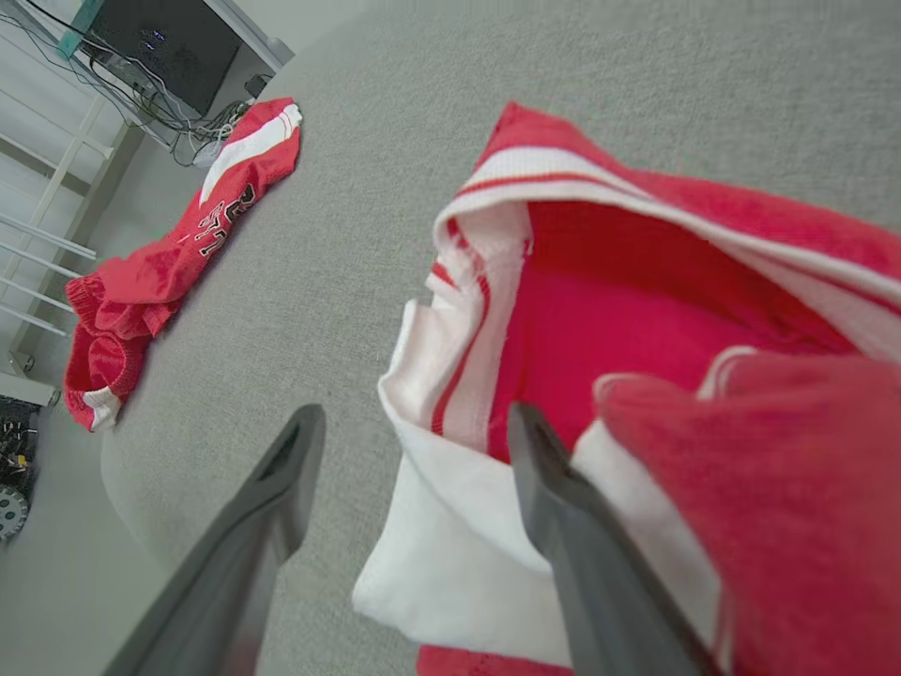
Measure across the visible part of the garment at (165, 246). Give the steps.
Real span ~ 28.7 cm
Edges: (64, 389), (270, 101)
Span in pixels = sqrt((270 - 64)**2 + (389 - 101)**2) = 354 px
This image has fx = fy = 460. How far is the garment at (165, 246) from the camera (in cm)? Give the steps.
Depth = focal length * real span / span in pixels = 460 * 28.7 / 354 = 37.3 cm
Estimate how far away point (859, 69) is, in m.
0.12
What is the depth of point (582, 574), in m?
0.07
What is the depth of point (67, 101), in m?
2.14
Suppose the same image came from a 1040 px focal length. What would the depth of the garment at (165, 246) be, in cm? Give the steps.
Depth = focal length * real span / span in pixels = 1040 * 28.7 / 354 = 84.3 cm
